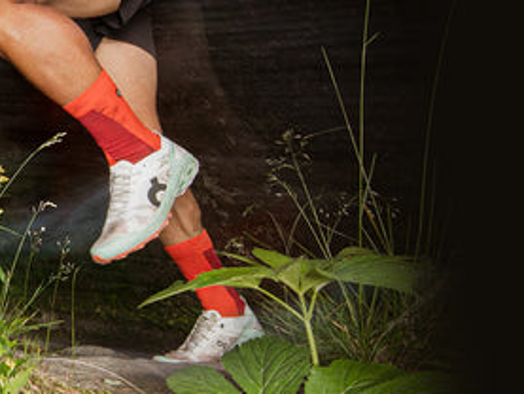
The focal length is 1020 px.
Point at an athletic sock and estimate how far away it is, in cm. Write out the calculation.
Position in the image: (112, 122)
Edges: (86, 89), (142, 158)
Apparent size = √((142 − 86)² + (158 − 89)²) = 89 px
Actual size ≈ 17.3 cm
Distance = focal length × actual size / apparent size = 1020 × 17.3 / 89 = 198.3 cm
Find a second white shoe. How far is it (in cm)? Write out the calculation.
Position in the image: (214, 338)
Edges: (157, 360), (256, 319)
Apparent size = √((256 − 157)² + (360 − 319)²) = 107 px
Actual size ≈ 21.1 cm
Distance = focal length × actual size / apparent size = 1020 × 21.1 / 107 = 201.1 cm
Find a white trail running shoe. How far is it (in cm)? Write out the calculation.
Position in the image: (142, 199)
Edges: (97, 262), (178, 146)
Apparent size = √((178 − 97)² + (262 − 146)²) = 141 px
Actual size ≈ 27.7 cm
Distance = focal length × actual size / apparent size = 1020 × 27.7 / 141 = 200.4 cm
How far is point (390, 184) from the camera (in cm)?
186.6
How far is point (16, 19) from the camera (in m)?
1.986
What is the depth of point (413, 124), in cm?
183.4
